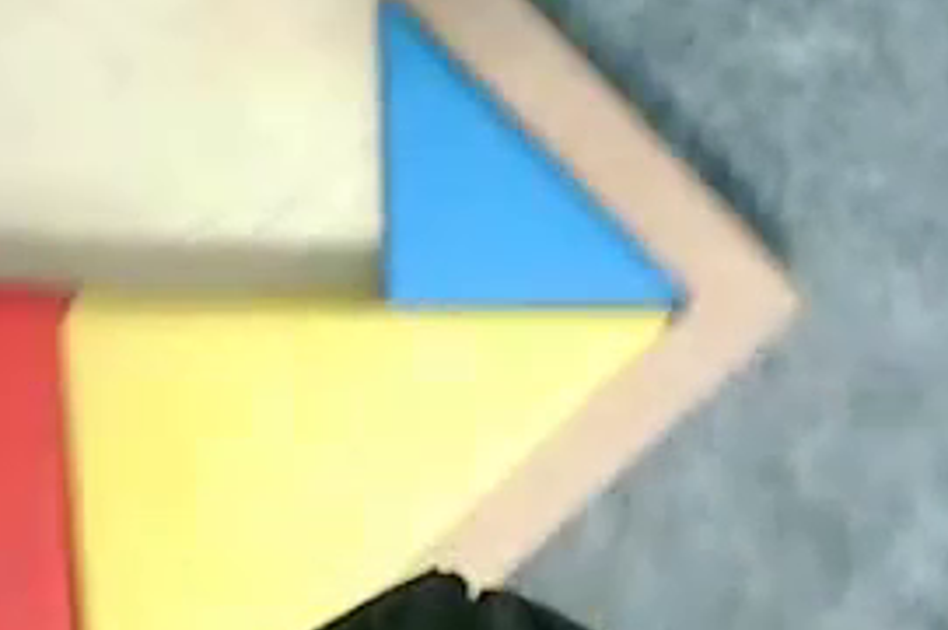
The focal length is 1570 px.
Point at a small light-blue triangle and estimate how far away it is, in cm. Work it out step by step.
Pixel: (487, 222)
Opposite edges: (385, 294), (537, 144)
Apparent size = sqrt((537 - 385)^2 + (294 - 144)^2) = 214 px
Actual size: about 2.4 cm
Distance = focal length * actual size / apparent size = 1570 * 2.4 / 214 = 17.6 cm
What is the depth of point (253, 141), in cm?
17.9
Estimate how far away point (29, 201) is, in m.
0.179
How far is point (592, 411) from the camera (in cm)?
18.4
